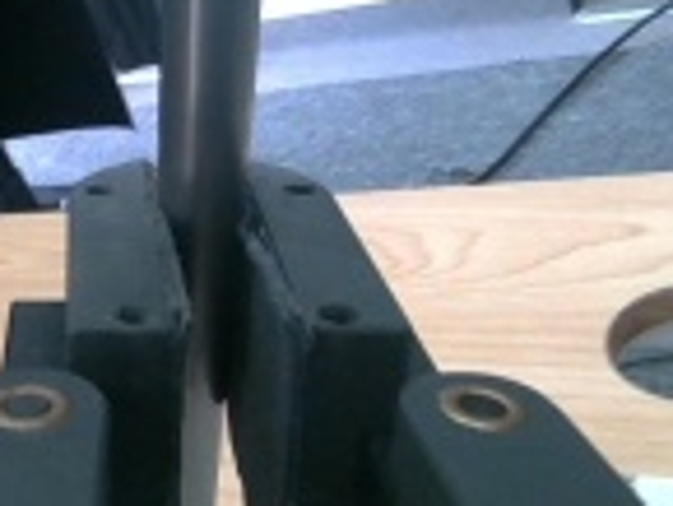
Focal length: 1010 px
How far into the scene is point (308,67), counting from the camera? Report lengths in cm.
189.2 cm
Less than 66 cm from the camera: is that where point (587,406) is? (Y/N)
Y
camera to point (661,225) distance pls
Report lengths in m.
0.380 m
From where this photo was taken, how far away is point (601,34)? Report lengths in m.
1.657 m
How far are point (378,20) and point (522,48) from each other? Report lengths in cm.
28.1 cm
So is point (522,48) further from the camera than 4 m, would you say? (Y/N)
N
